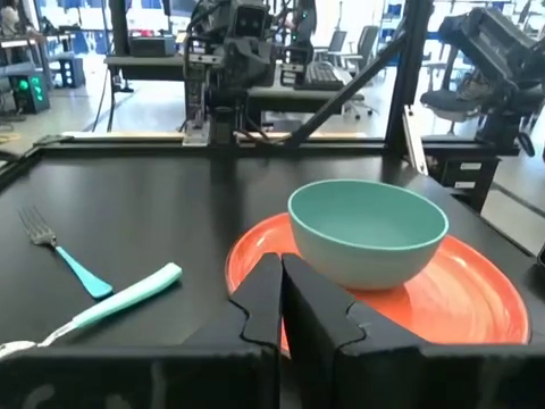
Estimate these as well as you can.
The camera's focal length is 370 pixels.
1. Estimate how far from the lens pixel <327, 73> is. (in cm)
116.0 cm
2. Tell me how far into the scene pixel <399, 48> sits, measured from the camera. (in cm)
69.9 cm
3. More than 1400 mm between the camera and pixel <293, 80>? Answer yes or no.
no
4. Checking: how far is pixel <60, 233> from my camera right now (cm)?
44.6 cm
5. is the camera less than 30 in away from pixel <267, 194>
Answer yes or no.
yes
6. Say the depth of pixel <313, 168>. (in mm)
676 mm
